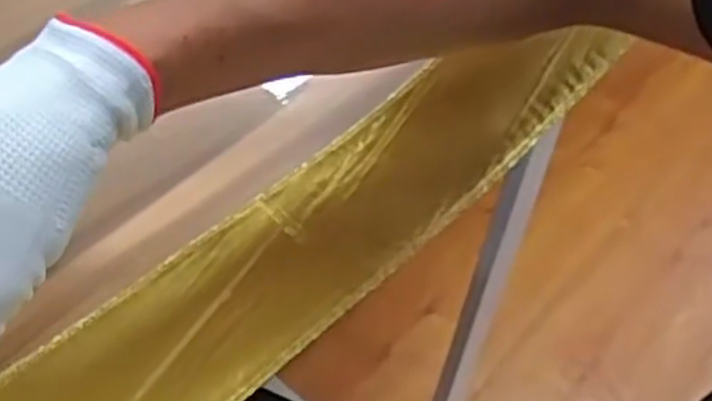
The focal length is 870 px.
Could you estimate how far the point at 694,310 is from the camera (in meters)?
1.514

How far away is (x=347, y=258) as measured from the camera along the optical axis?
35.7 cm

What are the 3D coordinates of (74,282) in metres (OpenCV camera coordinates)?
(-0.108, 0.032, 0.325)

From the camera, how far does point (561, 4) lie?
1.125 feet

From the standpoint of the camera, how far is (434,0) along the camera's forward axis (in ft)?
1.061

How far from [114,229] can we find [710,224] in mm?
1476

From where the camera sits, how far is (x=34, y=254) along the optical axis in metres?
0.246

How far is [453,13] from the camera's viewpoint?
0.332m

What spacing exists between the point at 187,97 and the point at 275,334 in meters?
0.093

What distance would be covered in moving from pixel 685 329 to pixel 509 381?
33.4 centimetres

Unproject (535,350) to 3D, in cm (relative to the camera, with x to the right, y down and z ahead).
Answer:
(24.8, 21.1, 137.3)

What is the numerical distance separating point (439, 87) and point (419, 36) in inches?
3.69

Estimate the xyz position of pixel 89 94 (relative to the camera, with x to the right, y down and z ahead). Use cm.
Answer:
(-8.0, -3.2, 25.2)

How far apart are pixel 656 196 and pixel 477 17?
4.494 feet

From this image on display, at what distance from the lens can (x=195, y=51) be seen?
27.9 centimetres

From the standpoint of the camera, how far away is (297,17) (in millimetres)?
297

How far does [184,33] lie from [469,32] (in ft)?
0.398

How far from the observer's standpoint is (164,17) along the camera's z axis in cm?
27.7
